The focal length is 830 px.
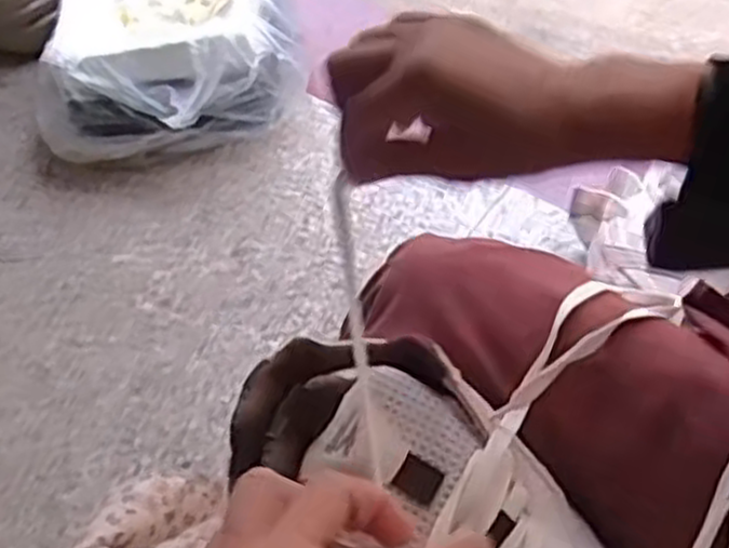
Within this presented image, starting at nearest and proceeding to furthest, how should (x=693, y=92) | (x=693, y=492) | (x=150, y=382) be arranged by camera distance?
(x=693, y=92) < (x=693, y=492) < (x=150, y=382)

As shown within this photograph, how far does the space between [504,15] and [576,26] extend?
0.158 metres

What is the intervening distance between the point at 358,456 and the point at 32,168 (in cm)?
97.0

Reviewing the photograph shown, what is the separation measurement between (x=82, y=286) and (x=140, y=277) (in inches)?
2.71

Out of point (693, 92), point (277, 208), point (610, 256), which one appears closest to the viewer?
point (693, 92)

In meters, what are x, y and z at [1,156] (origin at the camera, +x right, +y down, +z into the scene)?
(-0.495, -0.171, 1.237)

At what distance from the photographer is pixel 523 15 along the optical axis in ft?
4.492

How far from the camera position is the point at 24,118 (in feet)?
4.156

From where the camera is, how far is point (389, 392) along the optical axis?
1.263ft

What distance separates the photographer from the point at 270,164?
1.140 m

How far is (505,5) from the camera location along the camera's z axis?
4.610 feet

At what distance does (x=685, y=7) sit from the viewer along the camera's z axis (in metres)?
1.334

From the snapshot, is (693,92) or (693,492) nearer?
(693,92)

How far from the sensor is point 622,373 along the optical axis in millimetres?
401

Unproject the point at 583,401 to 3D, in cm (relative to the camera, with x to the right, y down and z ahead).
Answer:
(10.7, 6.1, 39.8)

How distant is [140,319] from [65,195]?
0.821 feet

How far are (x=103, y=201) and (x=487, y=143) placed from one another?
2.913 feet

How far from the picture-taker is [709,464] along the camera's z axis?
381 mm

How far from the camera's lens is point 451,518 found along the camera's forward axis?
1.145ft

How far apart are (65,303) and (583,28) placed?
847 millimetres

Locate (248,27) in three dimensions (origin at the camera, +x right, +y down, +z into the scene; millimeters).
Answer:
(-146, -320, 1077)
